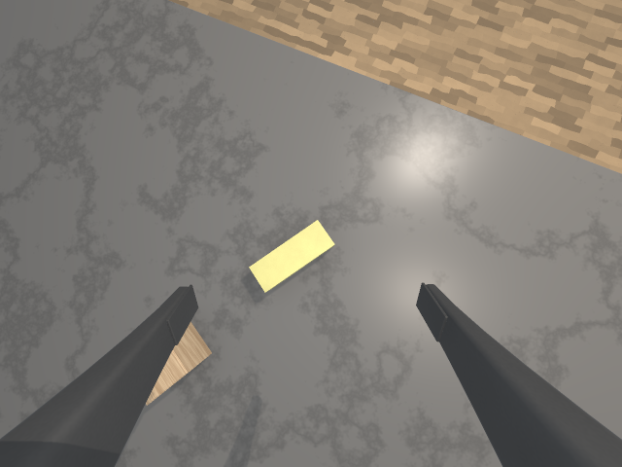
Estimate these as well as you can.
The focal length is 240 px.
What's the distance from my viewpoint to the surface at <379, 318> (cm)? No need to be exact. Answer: Somewhere near 30 cm.
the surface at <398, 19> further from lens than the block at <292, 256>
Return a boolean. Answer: true
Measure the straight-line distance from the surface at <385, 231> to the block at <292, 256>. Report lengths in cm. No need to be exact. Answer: Somewhere around 13 cm.
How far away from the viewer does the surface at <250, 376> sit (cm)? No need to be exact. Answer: It's roughly 31 cm from the lens.
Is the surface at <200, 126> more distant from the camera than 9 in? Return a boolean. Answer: true
